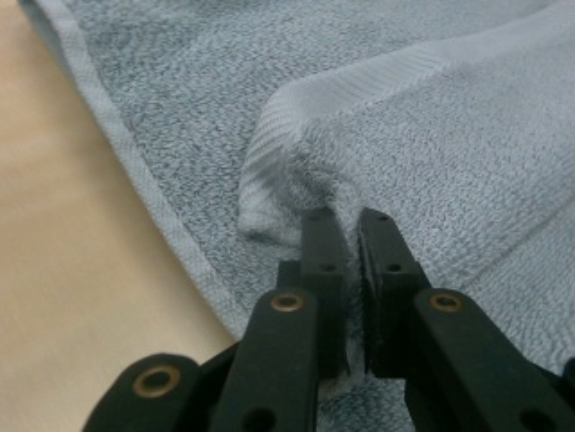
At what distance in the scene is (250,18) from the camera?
0.546ft

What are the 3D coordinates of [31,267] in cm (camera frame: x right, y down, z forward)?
(-6.6, 1.3, 10.3)

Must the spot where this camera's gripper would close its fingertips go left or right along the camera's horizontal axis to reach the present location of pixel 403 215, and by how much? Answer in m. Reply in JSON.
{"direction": "right", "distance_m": 0.022}

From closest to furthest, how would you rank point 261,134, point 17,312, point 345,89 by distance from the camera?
point 17,312 → point 261,134 → point 345,89

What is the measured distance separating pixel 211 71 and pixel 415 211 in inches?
3.38

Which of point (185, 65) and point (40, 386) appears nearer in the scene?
point (40, 386)

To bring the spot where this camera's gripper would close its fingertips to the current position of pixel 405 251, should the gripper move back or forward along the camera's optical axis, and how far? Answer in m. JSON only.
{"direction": "back", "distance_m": 0.030}

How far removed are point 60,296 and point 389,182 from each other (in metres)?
0.102

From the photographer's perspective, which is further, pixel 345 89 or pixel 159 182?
pixel 345 89

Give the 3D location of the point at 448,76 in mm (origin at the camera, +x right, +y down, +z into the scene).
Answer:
(76, -65, 179)

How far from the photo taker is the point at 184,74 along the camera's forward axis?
0.437ft

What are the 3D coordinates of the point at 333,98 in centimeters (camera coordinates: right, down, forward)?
(1.8, -4.6, 15.2)

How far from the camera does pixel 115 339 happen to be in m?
0.098

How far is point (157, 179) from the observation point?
10.4 cm

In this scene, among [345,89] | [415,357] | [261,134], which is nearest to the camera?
[415,357]

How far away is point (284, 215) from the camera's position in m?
0.107

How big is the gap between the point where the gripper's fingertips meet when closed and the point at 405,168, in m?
0.046

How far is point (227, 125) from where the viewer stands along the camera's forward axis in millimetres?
125

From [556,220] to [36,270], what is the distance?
18.0 centimetres

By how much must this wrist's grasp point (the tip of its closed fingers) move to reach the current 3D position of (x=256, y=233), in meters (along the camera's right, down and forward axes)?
(-0.023, -0.003, -0.012)

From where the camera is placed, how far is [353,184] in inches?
4.53

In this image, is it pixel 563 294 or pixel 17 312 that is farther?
pixel 563 294

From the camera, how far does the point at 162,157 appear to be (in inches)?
4.29

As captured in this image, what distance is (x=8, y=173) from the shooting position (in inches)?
4.57

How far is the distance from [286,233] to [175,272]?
0.029m

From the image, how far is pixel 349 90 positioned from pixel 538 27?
150mm

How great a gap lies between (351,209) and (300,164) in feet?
0.062
